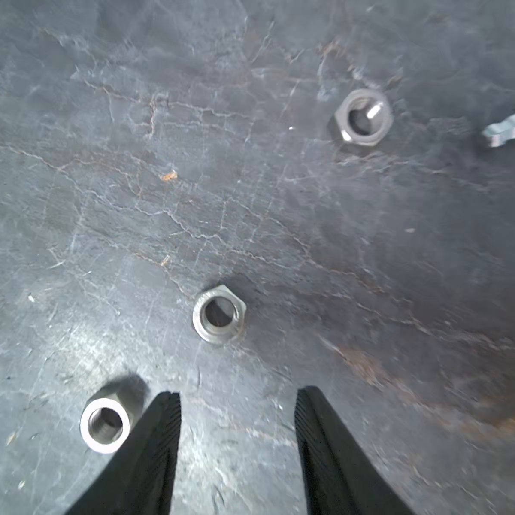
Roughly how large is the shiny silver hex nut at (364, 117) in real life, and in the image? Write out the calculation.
Physical size ≈ 2.6 cm
Edge pixels: (334, 117), (392, 117)
Apparent size = 392 - 334 = 58 px
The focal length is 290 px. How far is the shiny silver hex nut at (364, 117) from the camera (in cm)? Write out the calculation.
Depth = focal length × physical size / apparent size = 290 × 2.6 / 58 = 13.0 cm
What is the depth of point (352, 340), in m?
0.141
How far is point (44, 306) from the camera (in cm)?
14.6
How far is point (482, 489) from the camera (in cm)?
13.8
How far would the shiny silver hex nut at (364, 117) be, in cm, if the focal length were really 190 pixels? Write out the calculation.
Depth = focal length × physical size / apparent size = 190 × 2.6 / 58 = 8.5 cm
